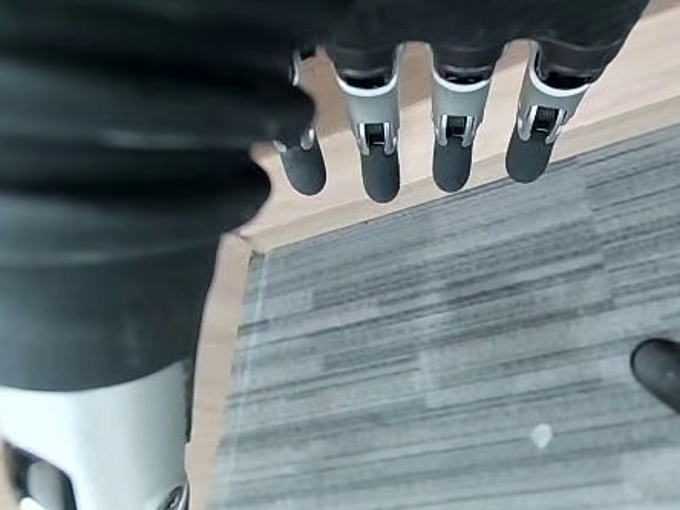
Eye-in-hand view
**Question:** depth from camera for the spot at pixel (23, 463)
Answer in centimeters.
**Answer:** 6.9 centimeters

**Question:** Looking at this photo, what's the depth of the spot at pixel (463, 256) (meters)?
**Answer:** 0.604 meters

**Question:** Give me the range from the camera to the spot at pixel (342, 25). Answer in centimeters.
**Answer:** 6.3 centimeters

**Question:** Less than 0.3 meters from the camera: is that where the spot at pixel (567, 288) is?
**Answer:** No

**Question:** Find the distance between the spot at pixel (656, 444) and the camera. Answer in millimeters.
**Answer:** 475 millimeters

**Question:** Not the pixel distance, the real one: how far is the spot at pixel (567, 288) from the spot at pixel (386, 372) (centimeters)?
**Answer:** 23.8 centimeters

